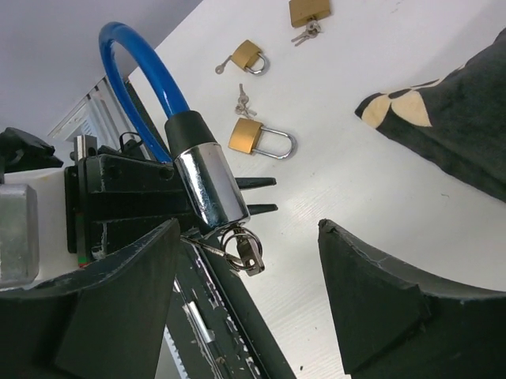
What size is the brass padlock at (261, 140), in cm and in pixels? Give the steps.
Real size ≈ 11.0 cm
Edge pixels: (232, 131), (292, 151)
Size in pixels = √((292 - 232)² + (151 - 131)²) = 63 px
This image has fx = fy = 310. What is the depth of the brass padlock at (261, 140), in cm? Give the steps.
Distance = focal length · real size / size in pixels = 310 · 11.0 / 63 = 54.1 cm
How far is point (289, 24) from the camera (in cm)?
55.0
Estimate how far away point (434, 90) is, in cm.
35.1
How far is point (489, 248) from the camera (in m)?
0.37
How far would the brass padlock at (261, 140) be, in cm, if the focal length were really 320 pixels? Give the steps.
Distance = focal length · real size / size in pixels = 320 · 11.0 / 63 = 55.9 cm
